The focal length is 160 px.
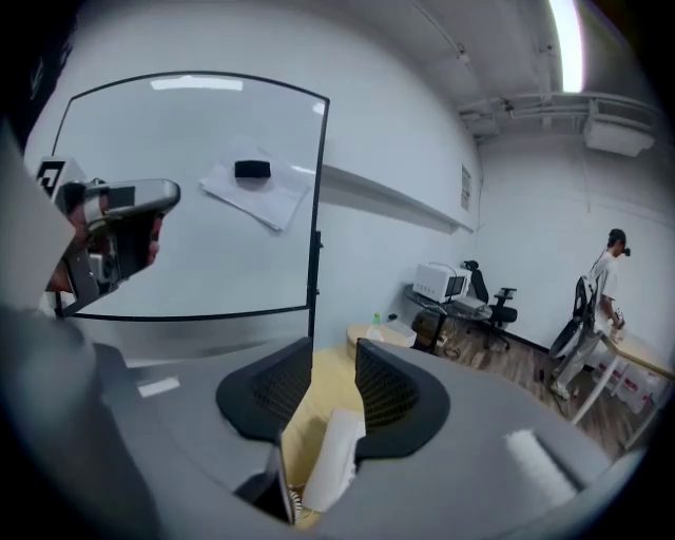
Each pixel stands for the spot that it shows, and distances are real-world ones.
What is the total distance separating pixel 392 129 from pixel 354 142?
40.9 cm

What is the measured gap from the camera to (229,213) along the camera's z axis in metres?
0.438

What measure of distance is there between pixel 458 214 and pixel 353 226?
58.22 inches

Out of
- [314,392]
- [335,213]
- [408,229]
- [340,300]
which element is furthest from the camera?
[408,229]

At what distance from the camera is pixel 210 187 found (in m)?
0.386

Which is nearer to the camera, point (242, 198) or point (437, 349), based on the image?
point (242, 198)

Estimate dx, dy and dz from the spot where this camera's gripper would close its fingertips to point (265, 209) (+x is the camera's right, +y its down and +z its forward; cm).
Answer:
(-23.7, -24.2, 38.2)

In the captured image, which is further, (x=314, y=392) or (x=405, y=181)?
(x=405, y=181)

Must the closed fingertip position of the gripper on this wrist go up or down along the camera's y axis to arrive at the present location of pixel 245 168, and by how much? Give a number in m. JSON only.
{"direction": "up", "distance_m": 0.355}

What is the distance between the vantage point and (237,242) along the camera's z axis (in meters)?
0.473

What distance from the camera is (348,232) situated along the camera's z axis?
1.058 m

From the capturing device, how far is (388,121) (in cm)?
84.8

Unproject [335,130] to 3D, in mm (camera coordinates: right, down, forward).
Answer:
(-13, -713, 688)

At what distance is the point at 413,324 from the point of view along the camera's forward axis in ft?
5.966

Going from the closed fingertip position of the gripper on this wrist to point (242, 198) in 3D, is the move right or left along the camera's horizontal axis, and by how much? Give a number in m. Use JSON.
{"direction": "left", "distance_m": 0.302}

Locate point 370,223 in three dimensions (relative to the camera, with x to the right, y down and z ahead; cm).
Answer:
(23.9, -31.7, 114.0)

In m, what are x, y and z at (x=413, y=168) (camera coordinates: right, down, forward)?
(0.583, -0.755, 1.050)

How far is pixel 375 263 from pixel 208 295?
109.4 centimetres

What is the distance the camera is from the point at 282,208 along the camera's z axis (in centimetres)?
51.5

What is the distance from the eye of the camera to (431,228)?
158.5 cm

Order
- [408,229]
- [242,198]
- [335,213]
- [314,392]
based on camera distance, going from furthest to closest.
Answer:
[408,229]
[335,213]
[242,198]
[314,392]

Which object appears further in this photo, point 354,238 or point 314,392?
point 354,238

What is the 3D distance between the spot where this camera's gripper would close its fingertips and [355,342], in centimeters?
44.3

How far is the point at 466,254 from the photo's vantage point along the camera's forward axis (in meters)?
2.194

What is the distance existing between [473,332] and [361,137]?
275.2 cm

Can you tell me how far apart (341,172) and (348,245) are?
0.468 meters

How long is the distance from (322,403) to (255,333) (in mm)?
675
